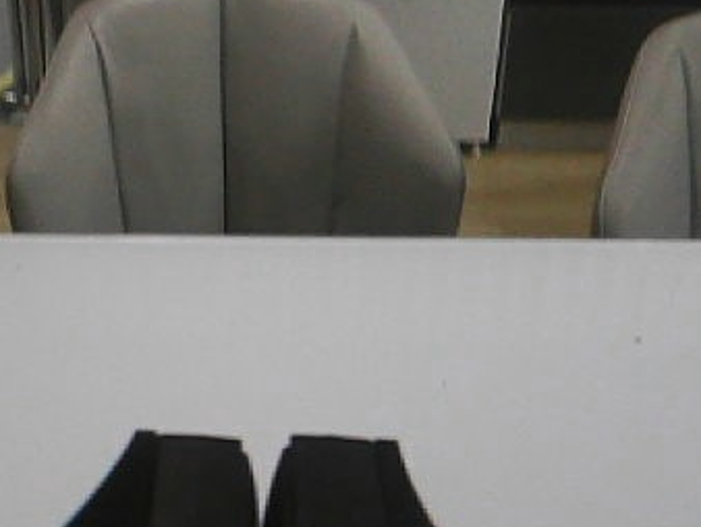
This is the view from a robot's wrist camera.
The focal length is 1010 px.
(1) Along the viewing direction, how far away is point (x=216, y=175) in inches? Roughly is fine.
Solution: 44 inches
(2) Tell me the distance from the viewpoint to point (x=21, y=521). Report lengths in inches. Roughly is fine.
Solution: 21 inches
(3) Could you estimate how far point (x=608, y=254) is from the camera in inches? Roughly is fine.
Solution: 35 inches
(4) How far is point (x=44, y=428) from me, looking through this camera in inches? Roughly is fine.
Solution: 25 inches
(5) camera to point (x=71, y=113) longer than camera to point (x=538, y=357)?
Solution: yes
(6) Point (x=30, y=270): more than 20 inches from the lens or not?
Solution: yes
